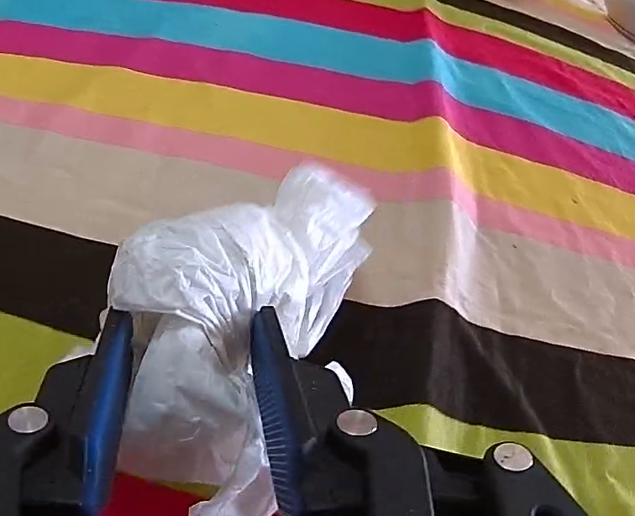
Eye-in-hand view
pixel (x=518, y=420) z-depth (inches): 7.4
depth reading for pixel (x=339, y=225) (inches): 6.6
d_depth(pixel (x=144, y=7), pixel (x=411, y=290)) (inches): 5.0
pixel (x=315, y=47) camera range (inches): 13.3
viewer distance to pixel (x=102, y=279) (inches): 7.5
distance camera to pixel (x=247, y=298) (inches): 5.2
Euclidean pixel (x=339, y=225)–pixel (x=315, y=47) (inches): 8.5
